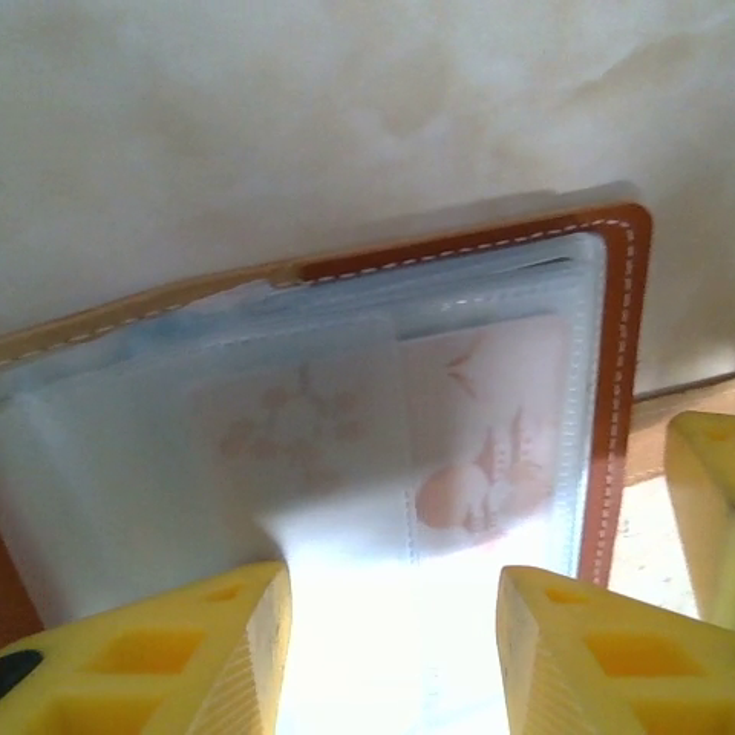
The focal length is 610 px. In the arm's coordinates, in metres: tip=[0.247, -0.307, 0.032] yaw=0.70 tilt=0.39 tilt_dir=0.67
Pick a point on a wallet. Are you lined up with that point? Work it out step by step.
Wallet: at (395, 420)
Going straight down, the gripper lands at: (369, 548)
Offset right in the picture ≈ 0.004 m
Offset up in the picture ≈ 0.024 m
Picture right, in the arm's axes = (cos(yaw), sin(yaw)) = (cos(0.70), sin(0.70)) = (0.765, 0.644)
Picture up, in the arm's axes = (-sin(yaw), cos(yaw)) = (-0.644, 0.765)
Move = offset right * picture right + offset up * picture up = 0.004 * (0.765, 0.644) + 0.024 * (-0.644, 0.765) = (-0.012, 0.021) m
Goal = tip + move = (0.247, -0.307) + (-0.012, 0.021) = (0.235, -0.286) m
Length of the move = sqrt((-0.012)^2 + 0.021^2) = 0.024 m
Lined up (within 0.02 m)? 0.024 >= 0.02, so no
